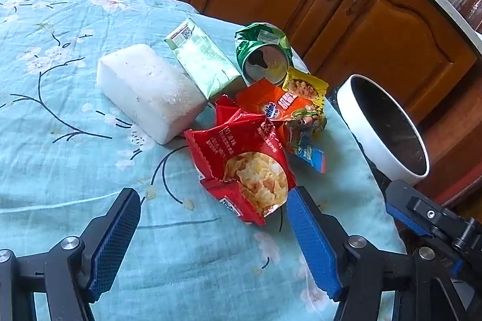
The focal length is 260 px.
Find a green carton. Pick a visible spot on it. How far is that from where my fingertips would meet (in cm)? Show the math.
Where the fingertips would meet: pixel (212, 192), depth ≈ 13.1 cm
Green carton: pixel (205, 60), depth ≈ 22.5 cm
Forward = object depth − fingertip depth = 22.5 − 13.1 = 9.4 cm
Right of the fingertips ≈ -0.6 cm
Down from the fingertips ≈ -9.0 cm
Distance = √(forward² + right² + down²) = √(9.4² + (-0.6)² + (-9.0)²) = 13.0 cm
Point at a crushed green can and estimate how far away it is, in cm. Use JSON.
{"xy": [263, 51], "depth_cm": 29.2}
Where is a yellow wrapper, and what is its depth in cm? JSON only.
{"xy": [305, 87], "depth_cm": 27.1}
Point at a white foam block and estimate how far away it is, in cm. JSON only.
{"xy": [150, 89], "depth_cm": 19.8}
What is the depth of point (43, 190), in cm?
14.7
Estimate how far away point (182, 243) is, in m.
0.163
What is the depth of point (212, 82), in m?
0.214
